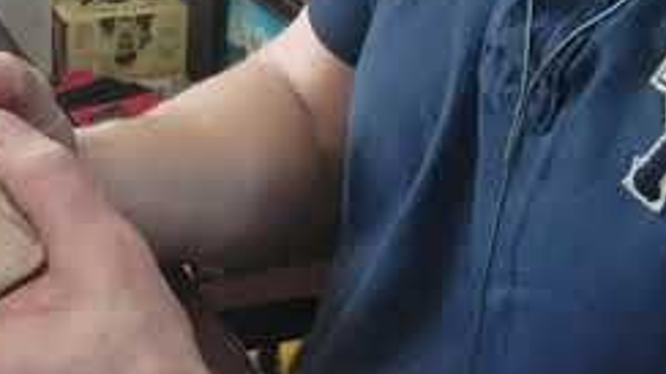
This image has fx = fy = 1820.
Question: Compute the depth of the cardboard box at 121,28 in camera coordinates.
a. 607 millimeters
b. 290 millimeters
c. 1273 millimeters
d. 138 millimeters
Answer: c

